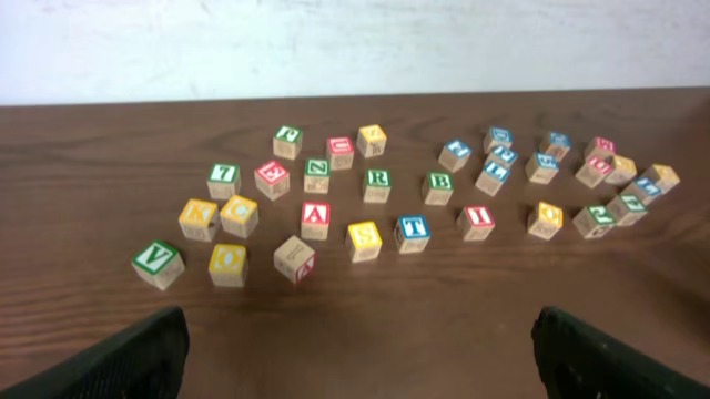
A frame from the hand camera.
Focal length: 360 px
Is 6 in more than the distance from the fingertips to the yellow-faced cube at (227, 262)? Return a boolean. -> false
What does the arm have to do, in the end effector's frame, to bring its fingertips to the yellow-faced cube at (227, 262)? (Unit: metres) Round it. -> left by 0.12, then down by 0.13, then forward by 0.21
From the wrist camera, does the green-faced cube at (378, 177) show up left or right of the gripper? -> right
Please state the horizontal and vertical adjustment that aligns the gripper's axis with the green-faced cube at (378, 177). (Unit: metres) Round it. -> right by 0.03, then down by 0.10
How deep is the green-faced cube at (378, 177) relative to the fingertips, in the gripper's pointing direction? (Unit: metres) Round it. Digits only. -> 0.34
